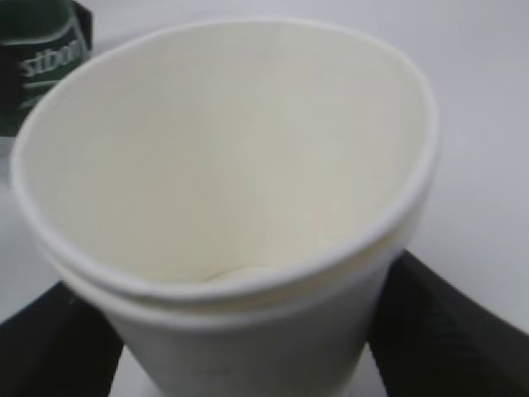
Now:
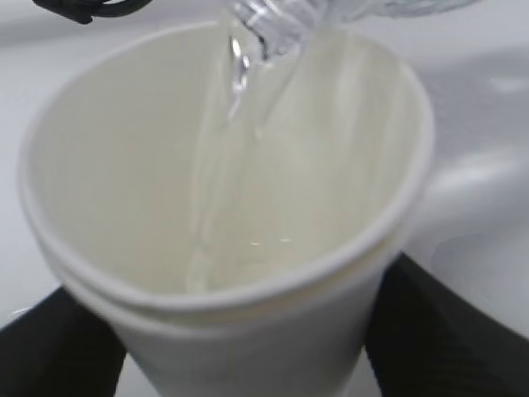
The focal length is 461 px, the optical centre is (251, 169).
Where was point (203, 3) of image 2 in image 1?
out of view
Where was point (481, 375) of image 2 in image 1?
on the gripper
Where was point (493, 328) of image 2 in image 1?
on the gripper
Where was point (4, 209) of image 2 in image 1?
out of view
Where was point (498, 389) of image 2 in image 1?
on the gripper
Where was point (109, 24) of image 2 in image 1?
out of view
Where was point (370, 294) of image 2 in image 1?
on the gripper
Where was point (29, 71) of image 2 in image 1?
out of view
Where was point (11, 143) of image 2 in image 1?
out of view
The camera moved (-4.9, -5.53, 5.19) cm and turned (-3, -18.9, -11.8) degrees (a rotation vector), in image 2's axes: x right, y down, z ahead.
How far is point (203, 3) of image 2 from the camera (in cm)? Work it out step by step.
Match in image 1: out of view, so can't triangulate
Depth by eye ≈ 41.6 cm
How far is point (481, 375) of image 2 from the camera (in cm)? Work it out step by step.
Match in image 1: it moves with the camera, so can't triangulate
Depth by eye ≈ 6.5 cm
